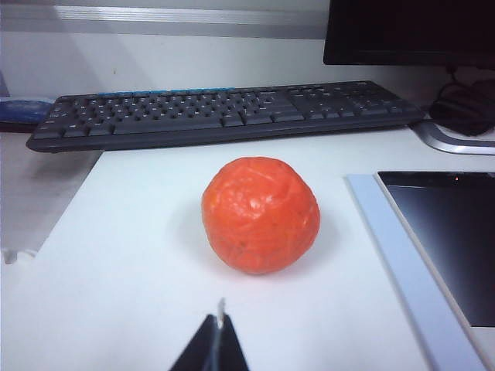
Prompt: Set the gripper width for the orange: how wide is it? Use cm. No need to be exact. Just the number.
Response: 7

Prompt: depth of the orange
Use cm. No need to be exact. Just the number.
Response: 20

